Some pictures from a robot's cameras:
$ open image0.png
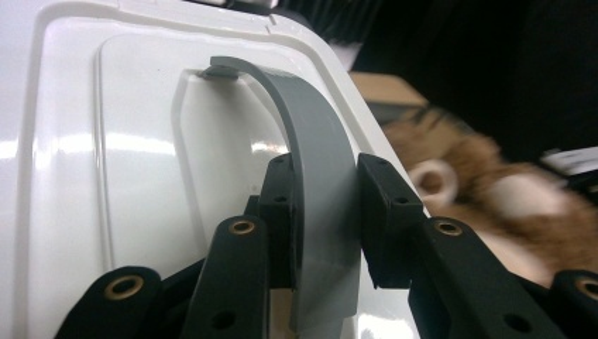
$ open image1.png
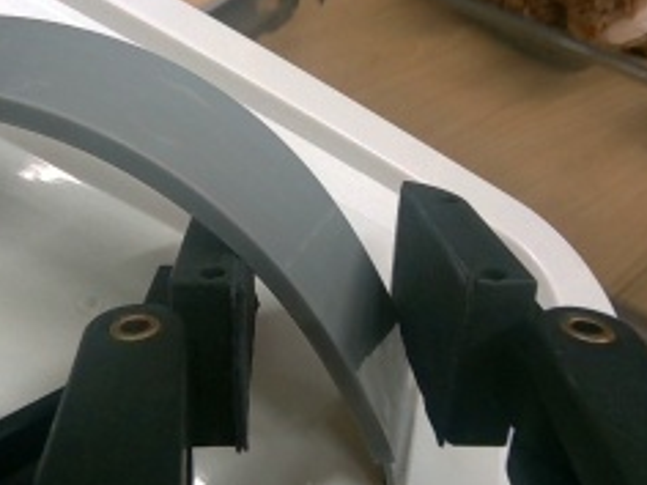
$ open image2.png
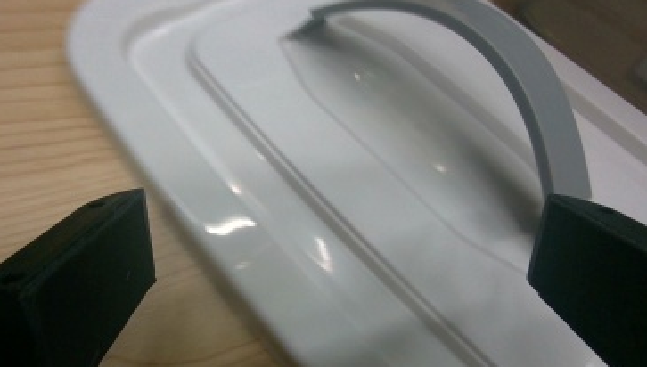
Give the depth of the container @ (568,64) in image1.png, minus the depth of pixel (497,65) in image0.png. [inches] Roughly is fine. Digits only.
-26

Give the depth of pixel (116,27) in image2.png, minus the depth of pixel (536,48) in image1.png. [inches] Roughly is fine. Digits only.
-15

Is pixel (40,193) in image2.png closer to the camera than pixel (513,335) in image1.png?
no

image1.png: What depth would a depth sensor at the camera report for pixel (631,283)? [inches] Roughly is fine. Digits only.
15

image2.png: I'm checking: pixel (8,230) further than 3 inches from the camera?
yes

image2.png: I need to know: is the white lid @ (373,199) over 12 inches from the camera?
no

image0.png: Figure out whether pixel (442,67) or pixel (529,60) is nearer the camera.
pixel (529,60)

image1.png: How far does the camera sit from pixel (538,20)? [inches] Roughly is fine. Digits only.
20

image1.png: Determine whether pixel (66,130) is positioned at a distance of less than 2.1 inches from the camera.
no

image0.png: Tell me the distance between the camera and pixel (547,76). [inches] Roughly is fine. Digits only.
41

